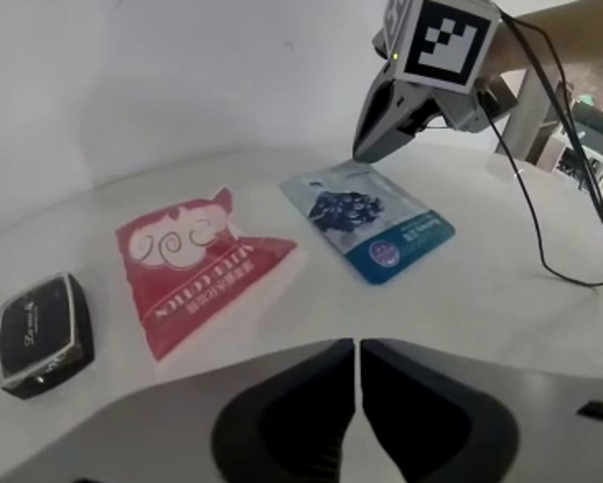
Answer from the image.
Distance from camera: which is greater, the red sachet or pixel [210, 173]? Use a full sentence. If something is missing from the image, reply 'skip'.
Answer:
Depth comparison of the red sachet and pixel [210, 173]: the farther is pixel [210, 173].
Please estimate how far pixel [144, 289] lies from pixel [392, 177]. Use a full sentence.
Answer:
distance from pixel [144, 289] to pixel [392, 177] is roughly 262 millimetres
